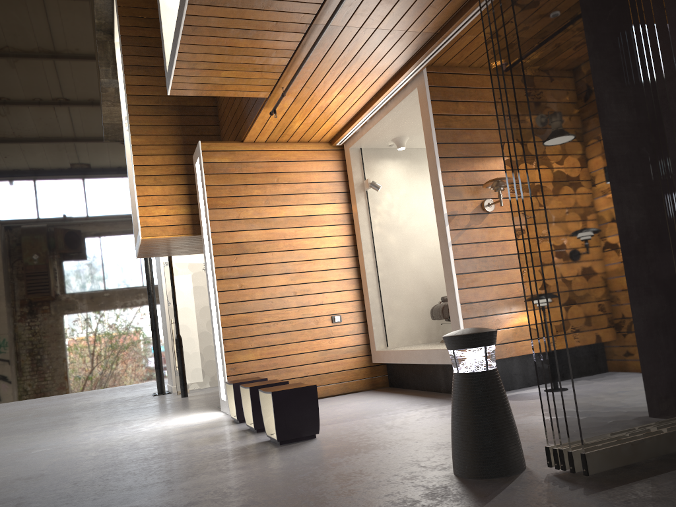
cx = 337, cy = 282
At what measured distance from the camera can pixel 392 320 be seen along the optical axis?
700 centimetres

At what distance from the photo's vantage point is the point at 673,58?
296 cm

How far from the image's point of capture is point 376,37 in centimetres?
472

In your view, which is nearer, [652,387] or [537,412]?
[652,387]

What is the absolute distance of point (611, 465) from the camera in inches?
98.9

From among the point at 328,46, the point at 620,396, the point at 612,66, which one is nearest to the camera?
the point at 620,396

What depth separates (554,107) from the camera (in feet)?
8.69

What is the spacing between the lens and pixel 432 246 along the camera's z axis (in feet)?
24.0

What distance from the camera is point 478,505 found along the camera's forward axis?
2354mm

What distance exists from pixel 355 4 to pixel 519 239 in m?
2.41

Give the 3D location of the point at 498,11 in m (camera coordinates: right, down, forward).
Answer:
(0.76, -1.29, 2.77)

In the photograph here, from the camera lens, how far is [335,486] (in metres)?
2.91

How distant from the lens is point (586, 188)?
2656mm

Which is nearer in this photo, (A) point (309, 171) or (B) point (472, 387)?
(B) point (472, 387)

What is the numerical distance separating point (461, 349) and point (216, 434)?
9.90 feet

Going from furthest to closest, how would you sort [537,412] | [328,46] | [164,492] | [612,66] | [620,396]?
[328,46] > [537,412] > [164,492] > [612,66] > [620,396]

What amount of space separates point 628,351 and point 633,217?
0.63 metres

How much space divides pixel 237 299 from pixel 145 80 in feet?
11.0

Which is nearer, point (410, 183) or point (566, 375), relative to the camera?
point (566, 375)

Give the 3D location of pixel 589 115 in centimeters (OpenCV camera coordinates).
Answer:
(117, -78, 272)

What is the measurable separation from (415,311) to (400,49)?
320cm

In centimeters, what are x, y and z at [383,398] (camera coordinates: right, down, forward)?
(48, 121, 610)

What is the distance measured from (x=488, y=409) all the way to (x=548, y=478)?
1.27 feet
